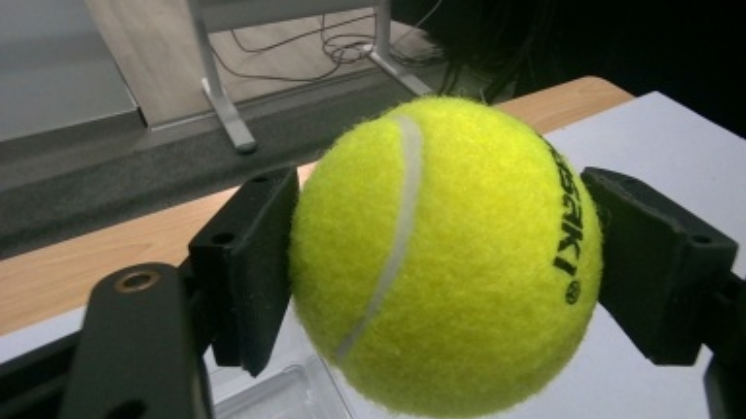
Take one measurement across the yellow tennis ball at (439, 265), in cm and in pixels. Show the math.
Real size: about 5.2 cm
Edges: (345, 373), (547, 143)
Apparent size = sqrt((547 - 345)^2 + (373 - 143)^2) = 306 px
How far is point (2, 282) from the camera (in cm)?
34.0
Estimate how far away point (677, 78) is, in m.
1.191
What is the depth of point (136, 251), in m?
0.370
